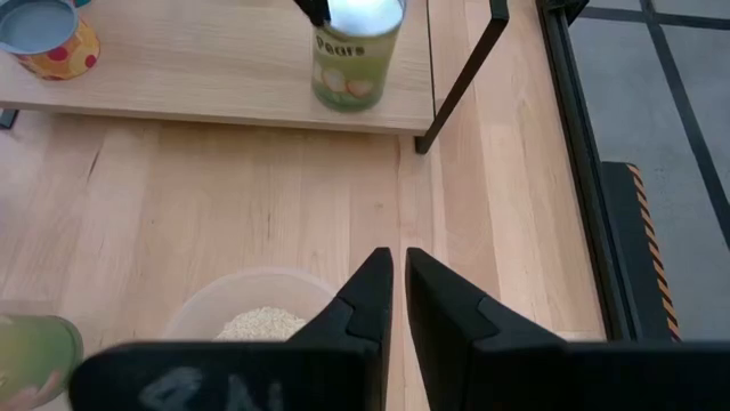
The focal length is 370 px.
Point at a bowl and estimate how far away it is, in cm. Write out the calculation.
Pixel: (285, 289)
Endpoints: (174, 315), (330, 285)
Size in pixels = sqrt((330 - 174)^2 + (315 - 285)^2) = 159 px
Real size: about 11.5 cm
Distance = focal length * real size / size in pixels = 370 * 11.5 / 159 = 26.8 cm
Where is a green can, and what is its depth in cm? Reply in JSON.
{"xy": [354, 43], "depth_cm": 25.7}
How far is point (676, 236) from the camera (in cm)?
143.6
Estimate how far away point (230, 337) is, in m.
0.292
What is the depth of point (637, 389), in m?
0.034
